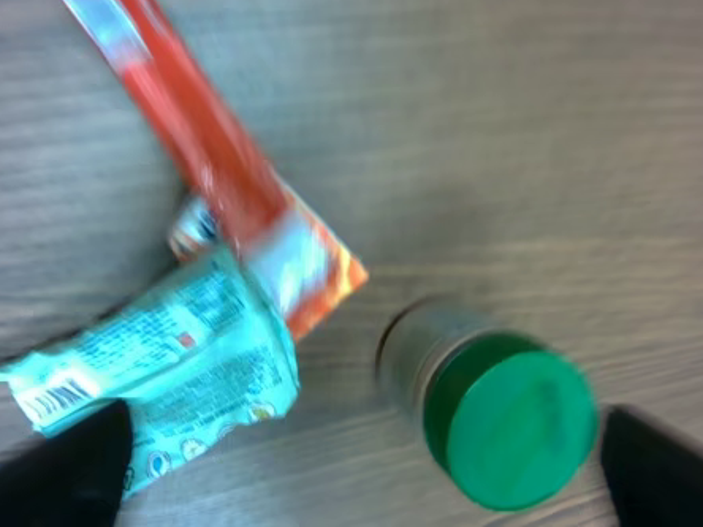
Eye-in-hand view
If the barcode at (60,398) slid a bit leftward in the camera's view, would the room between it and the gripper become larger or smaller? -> Larger.
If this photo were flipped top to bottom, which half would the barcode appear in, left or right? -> Left.
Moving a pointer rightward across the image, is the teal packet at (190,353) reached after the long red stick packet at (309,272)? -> No.
